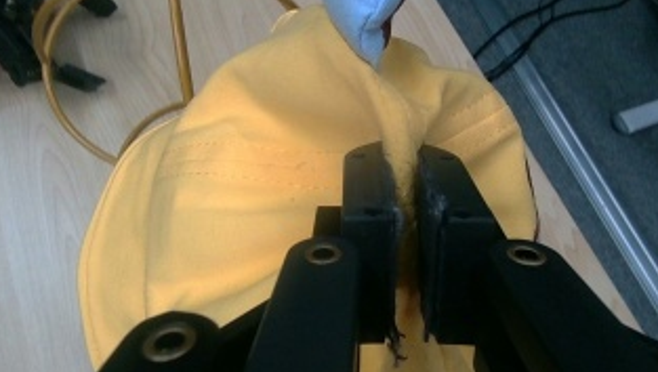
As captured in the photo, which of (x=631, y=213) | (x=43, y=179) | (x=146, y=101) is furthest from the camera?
(x=631, y=213)

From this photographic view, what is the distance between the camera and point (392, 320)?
0.083 m

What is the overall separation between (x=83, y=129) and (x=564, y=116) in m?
1.301

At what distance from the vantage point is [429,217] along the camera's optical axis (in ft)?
0.279

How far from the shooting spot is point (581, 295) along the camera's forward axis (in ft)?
0.206

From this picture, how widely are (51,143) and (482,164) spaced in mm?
425

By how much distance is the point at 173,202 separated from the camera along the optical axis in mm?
144

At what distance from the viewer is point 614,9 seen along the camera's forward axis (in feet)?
5.038

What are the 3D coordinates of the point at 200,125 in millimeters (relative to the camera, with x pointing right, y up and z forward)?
(-44, 21, 158)

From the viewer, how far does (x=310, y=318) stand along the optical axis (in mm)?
61

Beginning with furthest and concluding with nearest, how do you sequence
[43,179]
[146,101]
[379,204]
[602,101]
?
[602,101], [146,101], [43,179], [379,204]

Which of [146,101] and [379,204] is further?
[146,101]

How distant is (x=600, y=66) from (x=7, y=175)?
1594 millimetres

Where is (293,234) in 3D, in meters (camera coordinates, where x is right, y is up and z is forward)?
(-0.010, -0.013, 0.125)

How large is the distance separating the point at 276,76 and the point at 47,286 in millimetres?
350

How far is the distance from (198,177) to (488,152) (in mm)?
93

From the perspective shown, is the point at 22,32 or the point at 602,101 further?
the point at 602,101

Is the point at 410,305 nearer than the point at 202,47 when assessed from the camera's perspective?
Yes

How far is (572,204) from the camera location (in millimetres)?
1225

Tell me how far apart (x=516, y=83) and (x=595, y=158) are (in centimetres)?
32.1

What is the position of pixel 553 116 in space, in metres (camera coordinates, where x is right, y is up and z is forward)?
(0.672, 0.207, 1.320)

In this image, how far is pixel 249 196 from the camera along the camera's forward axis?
0.135m

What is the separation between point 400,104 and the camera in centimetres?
11.5
